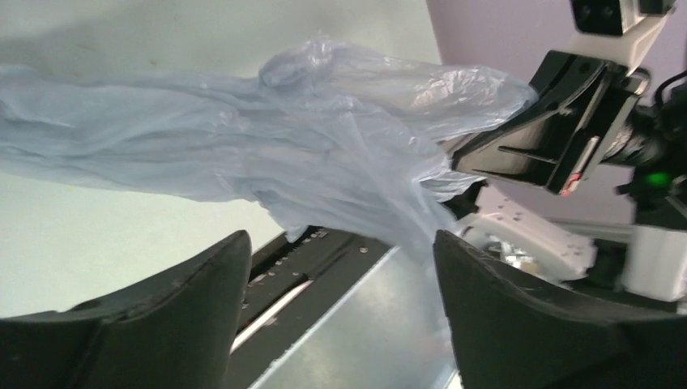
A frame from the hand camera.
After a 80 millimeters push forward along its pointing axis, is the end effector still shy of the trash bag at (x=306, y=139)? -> Yep
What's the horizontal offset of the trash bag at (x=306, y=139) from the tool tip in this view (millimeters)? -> About 27 millimeters to the left.
